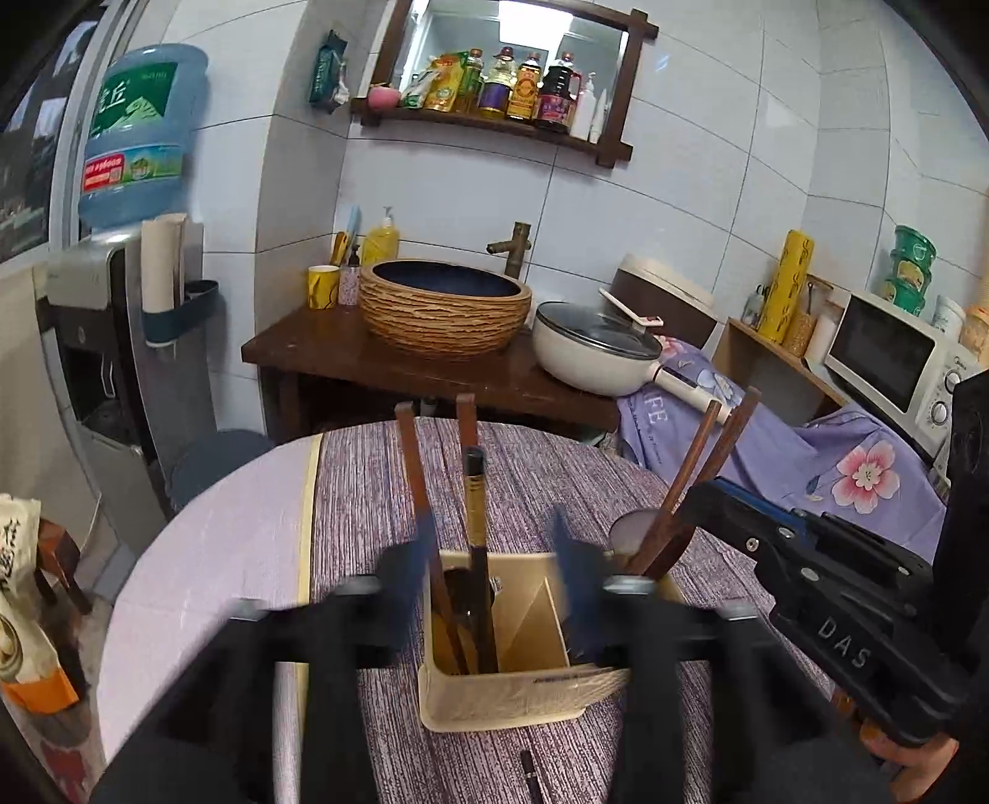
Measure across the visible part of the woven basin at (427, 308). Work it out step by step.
True size ≈ 33.5 cm
Edges: (360, 300), (524, 320)
Size in pixels = √((524 − 360)² + (320 − 300)²) = 165 px
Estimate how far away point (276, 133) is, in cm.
50.6
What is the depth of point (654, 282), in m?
0.805
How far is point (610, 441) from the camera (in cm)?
74.1
